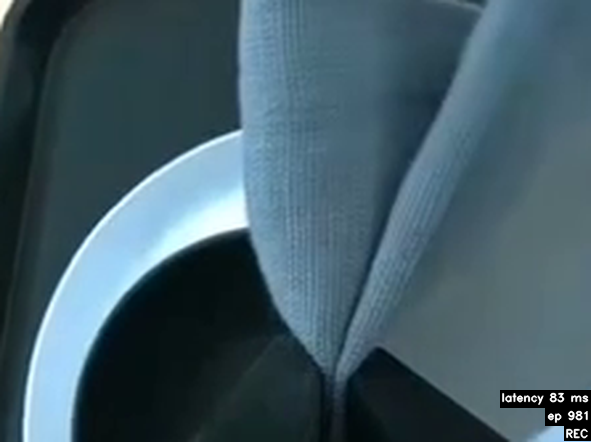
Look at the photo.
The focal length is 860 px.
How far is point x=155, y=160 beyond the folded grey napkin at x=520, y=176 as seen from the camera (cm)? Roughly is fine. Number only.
31

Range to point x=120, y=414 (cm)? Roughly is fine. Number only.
33

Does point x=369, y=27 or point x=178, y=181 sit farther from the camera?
point x=178, y=181

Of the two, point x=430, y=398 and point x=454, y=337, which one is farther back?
point x=454, y=337

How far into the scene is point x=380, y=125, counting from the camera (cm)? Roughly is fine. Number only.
10

